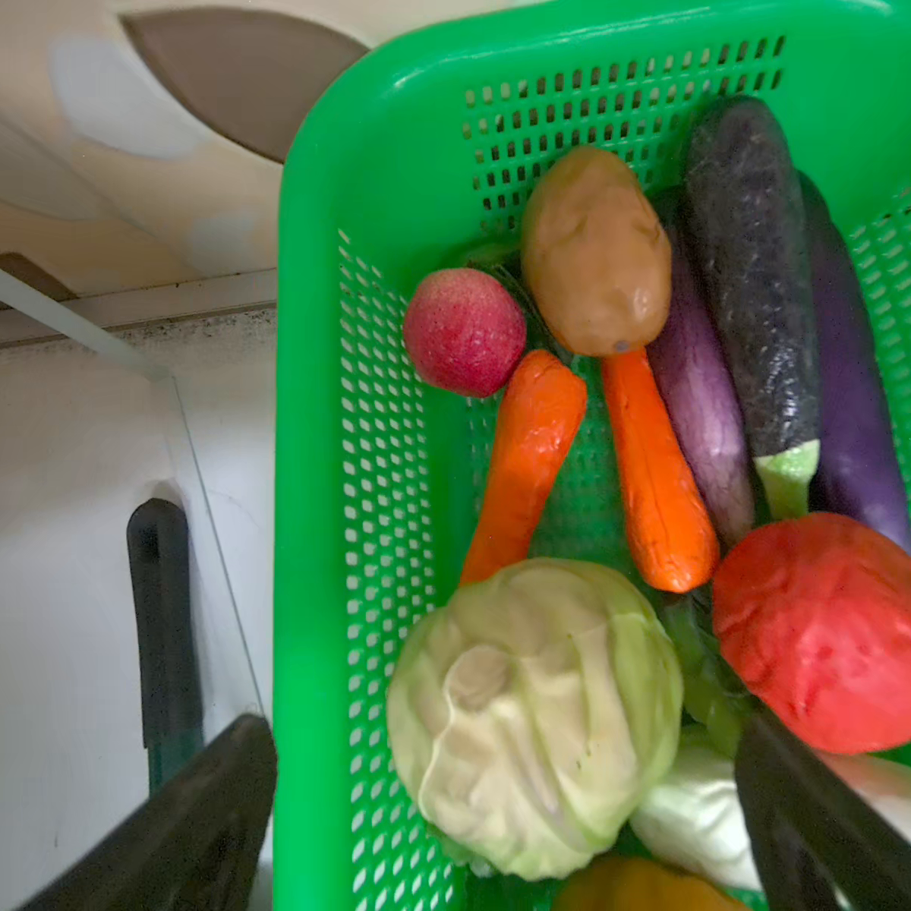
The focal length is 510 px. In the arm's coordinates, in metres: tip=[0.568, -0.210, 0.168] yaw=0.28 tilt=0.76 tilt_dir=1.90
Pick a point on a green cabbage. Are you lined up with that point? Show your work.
Green cabbage: at (536, 681)
Spot straight below the gripper: (511, 709)
Gap right in the image ≈ 0.007 m
Gap up in the image ≈ 0.006 m
Image right, in the arm's axes = (cos(yaw), sin(yaw)) = (cos(0.28), sin(0.28)) = (0.961, 0.276)
Image up, in the arm's axes = (-sin(yaw), cos(yaw)) = (-0.276, 0.961)
Move = gap right × image right + gap up × image up = 0.007 × (0.961, 0.276) + 0.006 × (-0.276, 0.961) = (0.005, 0.008) m
Goal = tip + move = (0.568, -0.210) + (0.005, 0.008) = (0.573, -0.202) m
Length of the move = √(0.005² + 0.008²) = 0.009 m
Lined up (within 0.02 m)? 0.009 < 0.02, so yes
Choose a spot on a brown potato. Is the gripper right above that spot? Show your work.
Brown potato: at (597, 248)
Spot straight below the gripper: (511, 709)
Gap right in the image ≈ 0.034 m
Gap up in the image ≈ 0.148 m
Image right, in the arm's axes = (cos(yaw), sin(yaw)) = (cos(0.28), sin(0.28)) = (0.961, 0.276)
Image up, in the arm's axes = (-sin(yaw), cos(yaw)) = (-0.276, 0.961)
Move = gap right × image right + gap up × image up = 0.034 × (0.961, 0.276) + 0.148 × (-0.276, 0.961) = (-0.008, 0.152) m
Goal = tip + move = (0.568, -0.210) + (-0.008, 0.152) = (0.560, -0.058) m
Length of the move = √((-0.008)² + 0.152²) = 0.152 m
Lined up (within 0.02 m)? 0.152 ≥ 0.02, so no
